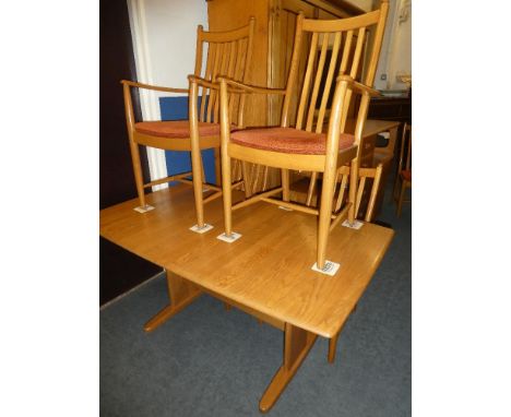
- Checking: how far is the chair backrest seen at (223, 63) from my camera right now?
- Roughly 180.7 cm
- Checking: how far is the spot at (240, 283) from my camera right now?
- Roughly 119.0 cm
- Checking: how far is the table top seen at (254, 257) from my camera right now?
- Roughly 133.4 cm
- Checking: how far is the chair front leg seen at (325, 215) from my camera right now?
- Roughly 117.6 cm
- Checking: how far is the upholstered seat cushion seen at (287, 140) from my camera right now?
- Roughly 127.5 cm
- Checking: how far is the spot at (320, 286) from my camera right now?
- Roughly 116.6 cm
